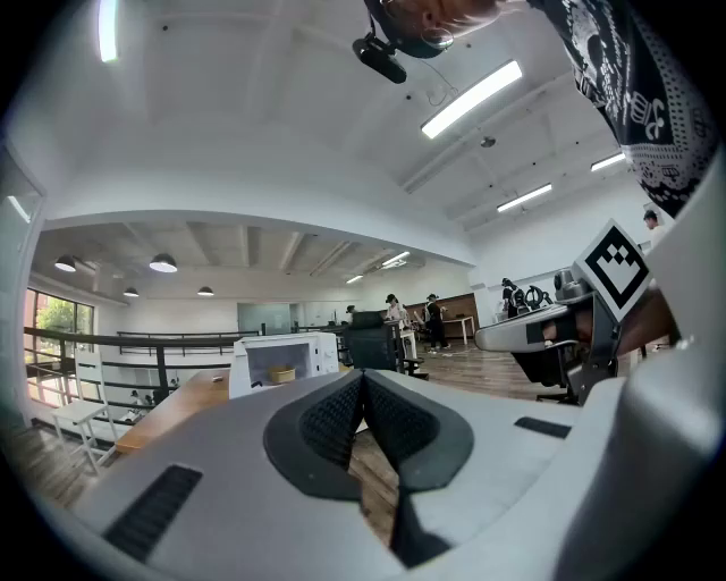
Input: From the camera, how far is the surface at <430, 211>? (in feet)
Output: 11.1
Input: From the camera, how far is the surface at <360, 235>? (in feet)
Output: 7.2
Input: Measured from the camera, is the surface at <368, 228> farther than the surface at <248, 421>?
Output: Yes.
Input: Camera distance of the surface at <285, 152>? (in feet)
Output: 5.8
